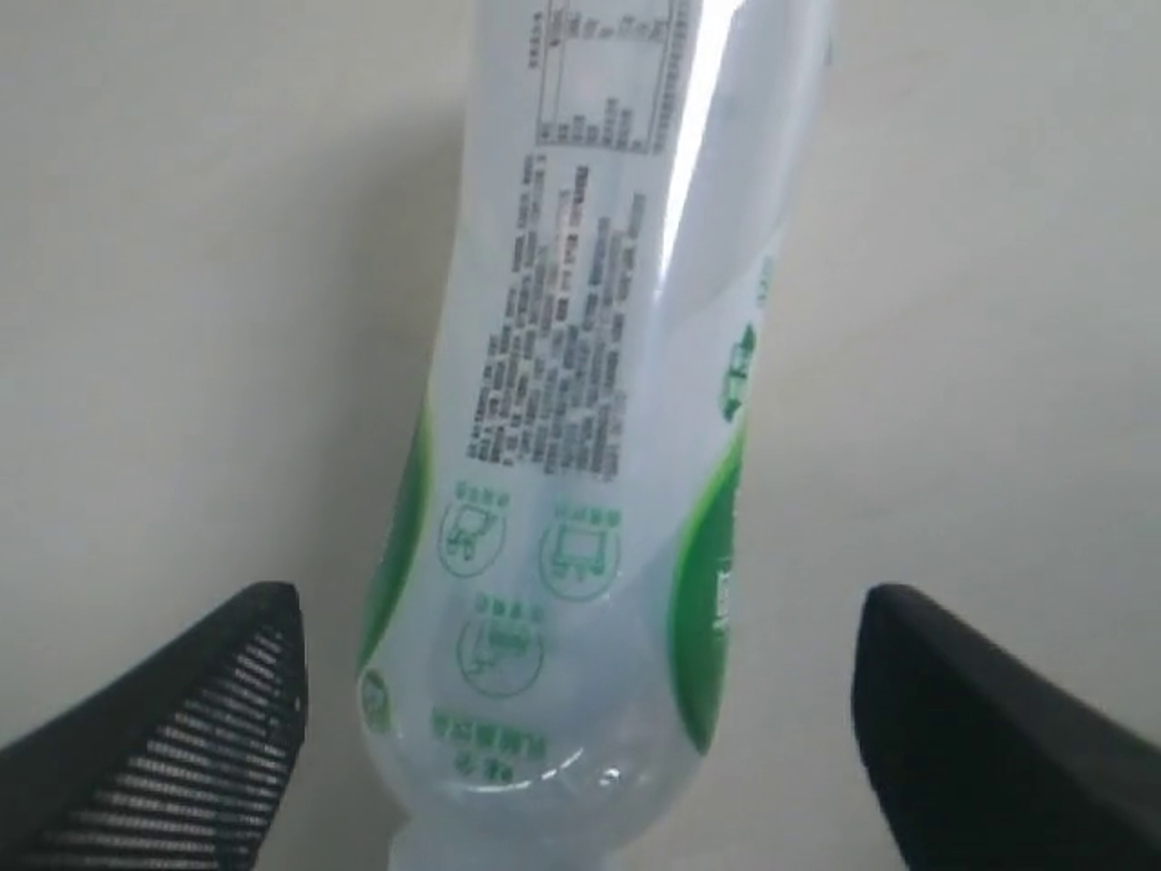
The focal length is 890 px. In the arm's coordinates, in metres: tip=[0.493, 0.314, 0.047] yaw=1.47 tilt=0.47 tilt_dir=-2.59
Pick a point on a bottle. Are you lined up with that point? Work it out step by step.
Bottle: pixel (581, 456)
Spot straight below the gripper: (604, 637)
Error right in the image ≈ -0.005 m
Error up in the image ≈ 0.026 m
Image right, in the arm's axes = (cos(yaw), sin(yaw)) = (cos(1.47), sin(1.47)) = (0.101, 0.995)
Image up, in the arm's axes = (-sin(yaw), cos(yaw)) = (-0.995, 0.101)
Move = error right × image right + error up × image up = -0.005 × (0.101, 0.995) + 0.026 × (-0.995, 0.101) = (-0.026, -0.002) m
Goal = tip + move = (0.493, 0.314) + (-0.026, -0.002) = (0.467, 0.312) m
Length of the move = √((-0.026)² + (-0.002)²) = 0.026 m
Lined up (within 0.02 m)? 0.026 ≥ 0.02, so no
